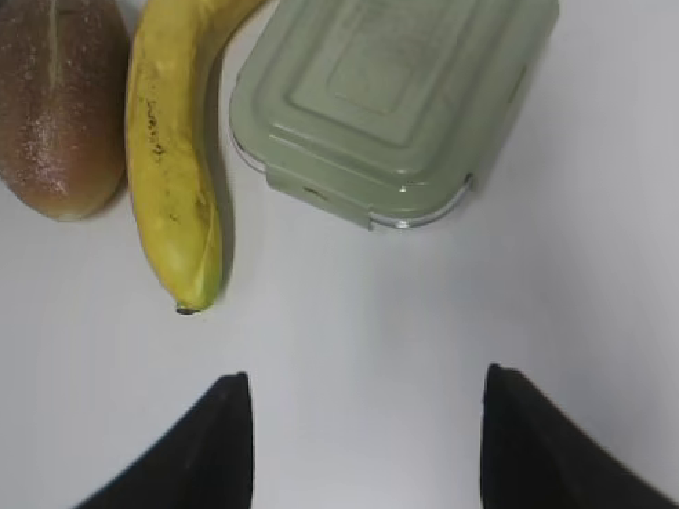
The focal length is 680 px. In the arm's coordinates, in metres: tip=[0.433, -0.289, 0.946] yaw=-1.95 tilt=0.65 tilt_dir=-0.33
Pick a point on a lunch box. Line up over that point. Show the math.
Lunch box: at (398, 88)
Spot straight below the gripper: (373, 424)
Error right in the image ≈ 0.012 m
Error up in the image ≈ 0.126 m
Image right, in the arm's axes = (cos(yaw), sin(yaw)) = (cos(-1.95), sin(-1.95)) = (-0.370, -0.929)
Image up, in the arm's axes = (-sin(yaw), cos(yaw)) = (0.929, -0.370)
Move = error right * image right + error up * image up = 0.012 * (-0.370, -0.929) + 0.126 * (0.929, -0.370) = (0.113, -0.058) m
New position = tip + move = (0.433, -0.289) + (0.113, -0.058) = (0.546, -0.347) m
Length of the move = sqrt(0.113^2 + (-0.058)^2) = 0.127 m
Lined up already (within 0.02 m)? 0.127 >= 0.02, so no
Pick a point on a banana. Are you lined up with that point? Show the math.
Banana: at (175, 135)
Spot straight below the gripper: (373, 424)
Error right in the image ≈ -0.082 m
Error up in the image ≈ 0.123 m
Image right, in the arm's axes = (cos(yaw), sin(yaw)) = (cos(-1.95), sin(-1.95)) = (-0.370, -0.929)
Image up, in the arm's axes = (-sin(yaw), cos(yaw)) = (0.929, -0.370)
Move = error right * image right + error up * image up = -0.082 * (-0.370, -0.929) + 0.123 * (0.929, -0.370) = (0.145, 0.031) m
New position = tip + move = (0.433, -0.289) + (0.145, 0.031) = (0.578, -0.258) m
Length of the move = sqrt(0.145^2 + 0.031^2) = 0.148 m
Lined up (within 0.02 m)? 0.148 >= 0.02, so no
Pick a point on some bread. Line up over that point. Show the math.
Bread: at (47, 94)
Spot straight below the gripper: (373, 424)
Error right in the image ≈ -0.131 m
Error up in the image ≈ 0.134 m
Image right, in the arm's axes = (cos(yaw), sin(yaw)) = (cos(-1.95), sin(-1.95)) = (-0.370, -0.929)
Image up, in the arm's axes = (-sin(yaw), cos(yaw)) = (0.929, -0.370)
Move = error right * image right + error up * image up = -0.131 * (-0.370, -0.929) + 0.134 * (0.929, -0.370) = (0.173, 0.072) m
New position = tip + move = (0.433, -0.289) + (0.173, 0.072) = (0.606, -0.217) m
Length of the move = sqrt(0.173^2 + 0.072^2) = 0.187 m
Lined up already (within 0.02 m)? 0.187 >= 0.02, so no
